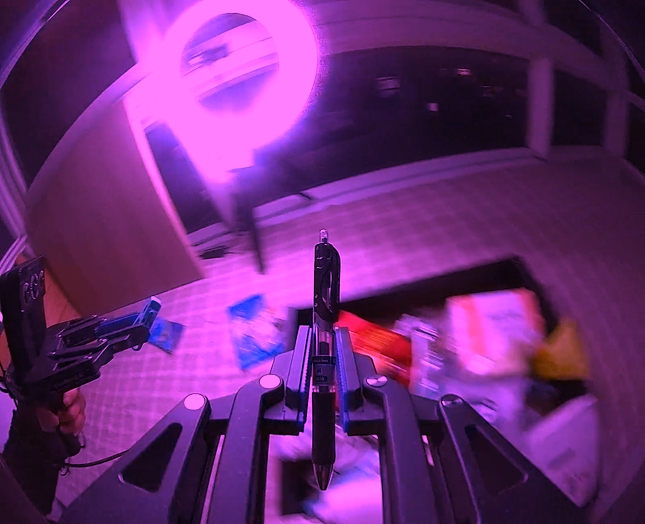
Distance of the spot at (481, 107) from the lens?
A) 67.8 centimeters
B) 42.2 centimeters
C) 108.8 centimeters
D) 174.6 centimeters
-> B
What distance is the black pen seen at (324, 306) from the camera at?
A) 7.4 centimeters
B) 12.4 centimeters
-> B
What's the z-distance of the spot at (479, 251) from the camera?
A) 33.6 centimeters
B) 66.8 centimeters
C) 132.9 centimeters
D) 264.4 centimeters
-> A
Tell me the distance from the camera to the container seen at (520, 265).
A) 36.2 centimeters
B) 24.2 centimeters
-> B
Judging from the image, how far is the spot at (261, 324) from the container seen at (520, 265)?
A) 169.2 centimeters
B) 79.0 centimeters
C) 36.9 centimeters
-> C
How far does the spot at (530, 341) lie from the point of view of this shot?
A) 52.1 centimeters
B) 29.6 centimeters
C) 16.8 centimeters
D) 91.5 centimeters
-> C
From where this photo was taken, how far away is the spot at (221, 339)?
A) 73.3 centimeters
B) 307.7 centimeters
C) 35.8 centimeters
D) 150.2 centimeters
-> C
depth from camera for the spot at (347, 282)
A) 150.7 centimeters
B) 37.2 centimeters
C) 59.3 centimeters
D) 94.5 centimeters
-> B
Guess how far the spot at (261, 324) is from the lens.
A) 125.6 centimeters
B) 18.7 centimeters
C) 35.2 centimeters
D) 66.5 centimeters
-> C
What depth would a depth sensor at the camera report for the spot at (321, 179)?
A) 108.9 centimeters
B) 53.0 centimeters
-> B
